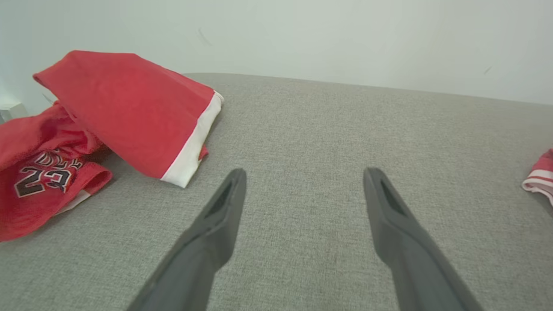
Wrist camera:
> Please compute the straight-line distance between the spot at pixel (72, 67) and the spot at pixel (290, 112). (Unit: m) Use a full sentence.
The distance of the spot at pixel (72, 67) from the spot at pixel (290, 112) is about 0.210 m.
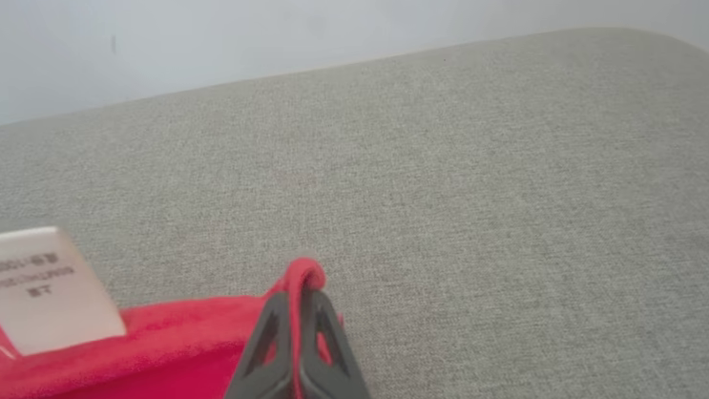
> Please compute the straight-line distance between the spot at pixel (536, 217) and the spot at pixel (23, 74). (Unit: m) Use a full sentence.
The distance of the spot at pixel (536, 217) from the spot at pixel (23, 74) is about 0.530 m.
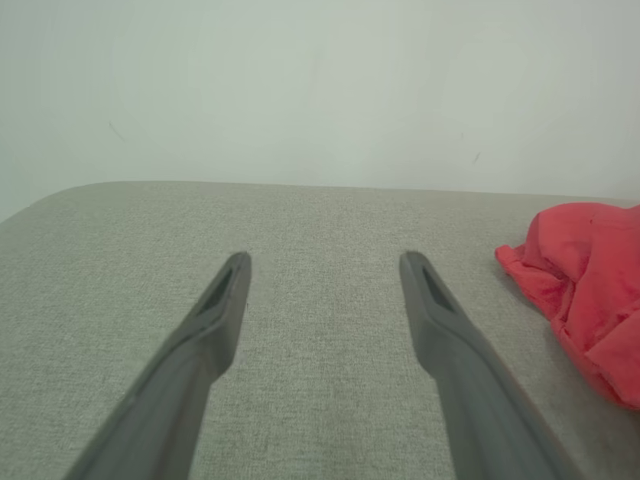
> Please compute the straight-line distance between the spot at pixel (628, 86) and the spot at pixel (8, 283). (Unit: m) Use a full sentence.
The distance of the spot at pixel (628, 86) from the spot at pixel (8, 283) is about 0.826 m.
